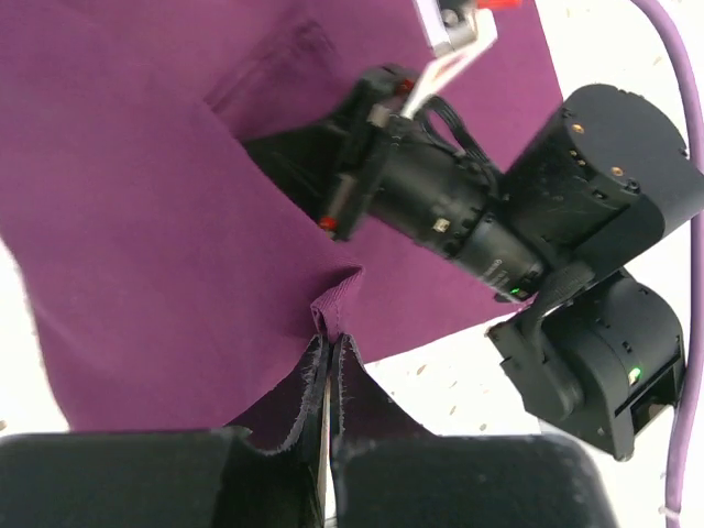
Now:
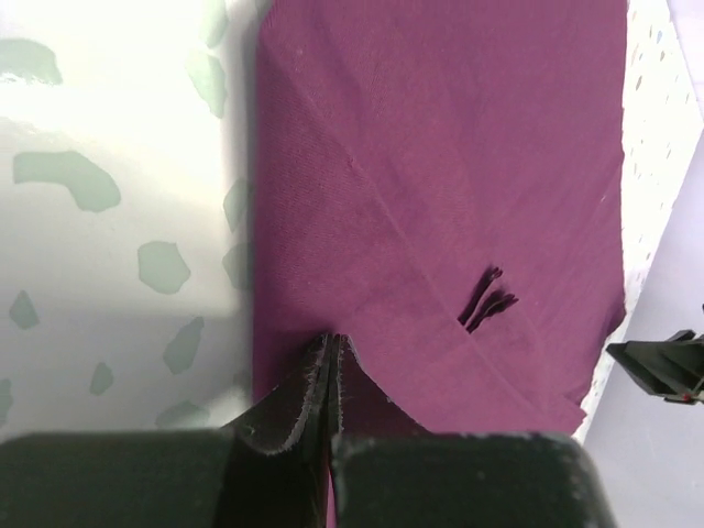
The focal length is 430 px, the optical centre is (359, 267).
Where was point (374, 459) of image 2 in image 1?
on the gripper
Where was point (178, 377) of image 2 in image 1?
out of view
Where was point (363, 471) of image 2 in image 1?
on the gripper
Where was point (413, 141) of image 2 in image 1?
out of view
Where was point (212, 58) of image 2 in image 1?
out of view
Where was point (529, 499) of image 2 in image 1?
on the gripper
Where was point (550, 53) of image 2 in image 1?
out of view
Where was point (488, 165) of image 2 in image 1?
out of view
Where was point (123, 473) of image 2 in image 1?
on the gripper
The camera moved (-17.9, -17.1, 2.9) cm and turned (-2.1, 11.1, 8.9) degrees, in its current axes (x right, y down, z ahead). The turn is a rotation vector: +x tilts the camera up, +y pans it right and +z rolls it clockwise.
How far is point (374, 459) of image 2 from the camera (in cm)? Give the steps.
Same point in image 1: it moves with the camera, so can't triangulate
Depth ≈ 3.2 cm
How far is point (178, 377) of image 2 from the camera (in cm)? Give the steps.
Same point in image 1: out of view, so can't triangulate
Depth ≈ 11.9 cm
